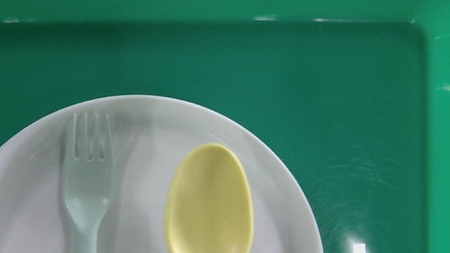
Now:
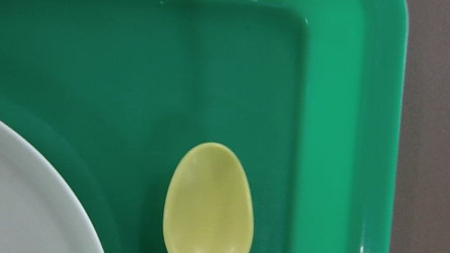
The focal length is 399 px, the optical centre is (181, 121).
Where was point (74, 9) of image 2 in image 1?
[258, 41]
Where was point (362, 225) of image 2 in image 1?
out of view
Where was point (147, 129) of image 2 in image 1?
[317, 126]
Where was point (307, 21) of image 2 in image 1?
[428, 32]
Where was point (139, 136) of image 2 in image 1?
[312, 132]
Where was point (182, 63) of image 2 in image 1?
[339, 74]
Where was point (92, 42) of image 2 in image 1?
[272, 64]
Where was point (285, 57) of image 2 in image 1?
[414, 62]
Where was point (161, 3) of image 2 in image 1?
[320, 30]
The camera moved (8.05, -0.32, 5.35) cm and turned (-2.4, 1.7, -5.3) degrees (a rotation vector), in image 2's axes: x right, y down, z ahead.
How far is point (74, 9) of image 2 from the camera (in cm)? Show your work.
Same point in image 1: (258, 41)
Lens distortion: small
Corrected for the turn = (258, 41) rotated by (2.4, -1.7, 5.3) degrees = (254, 31)
Shift in x = 254 - 74 = 180 px
Pixels from centre = 254 - 181 = 73 px
Depth = (focal length * move right - pixels from centre * move ahead) / shift = (399 * 8.05 - 73 * 5.35) / 180 = (3211.95 - 390.55) / 180 = 2821.4 / 180 = 15.7 cm
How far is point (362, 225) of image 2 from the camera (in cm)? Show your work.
Same point in image 1: out of view, so can't triangulate
Estimated depth ≈ 14.5 cm
